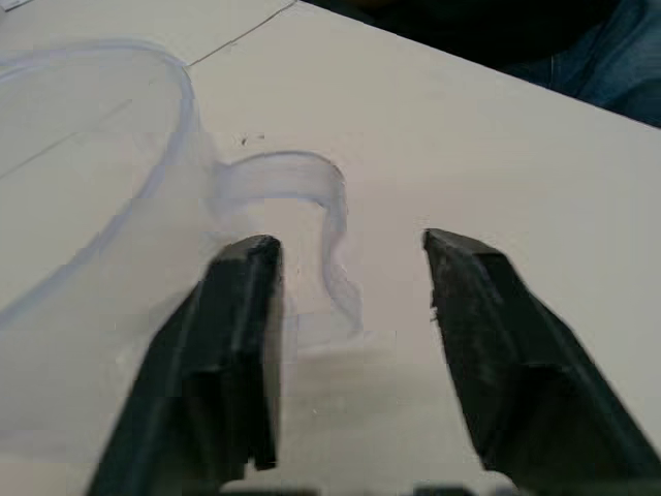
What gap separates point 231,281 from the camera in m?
0.068

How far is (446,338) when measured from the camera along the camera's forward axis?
0.087m

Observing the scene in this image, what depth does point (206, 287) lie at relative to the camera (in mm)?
67

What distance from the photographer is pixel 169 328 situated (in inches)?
2.52

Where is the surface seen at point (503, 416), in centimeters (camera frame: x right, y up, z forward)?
(2.8, -2.7, 6.4)

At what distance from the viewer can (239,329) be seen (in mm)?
61

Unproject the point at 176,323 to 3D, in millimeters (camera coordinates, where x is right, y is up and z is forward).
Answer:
(-25, -12, 64)

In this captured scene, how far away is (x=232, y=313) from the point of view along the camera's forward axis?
63 mm

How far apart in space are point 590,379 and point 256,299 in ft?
0.172

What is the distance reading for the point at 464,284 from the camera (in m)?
0.074

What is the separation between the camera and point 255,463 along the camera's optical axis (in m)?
0.068

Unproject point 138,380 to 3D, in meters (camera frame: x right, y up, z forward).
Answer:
(-0.029, -0.020, 0.060)

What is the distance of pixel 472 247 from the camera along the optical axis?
0.262 ft
